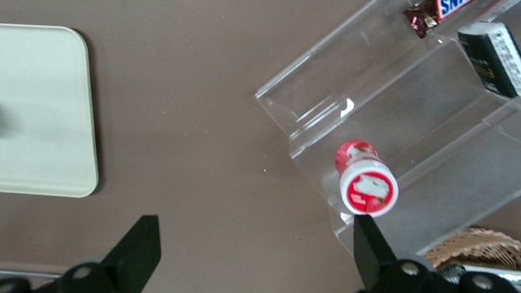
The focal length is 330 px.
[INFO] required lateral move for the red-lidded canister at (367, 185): Right.
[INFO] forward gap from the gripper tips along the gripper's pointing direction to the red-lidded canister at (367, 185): 16.0 centimetres.
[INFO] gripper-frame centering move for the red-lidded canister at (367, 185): Right by 9.4 centimetres / down by 4.6 centimetres.
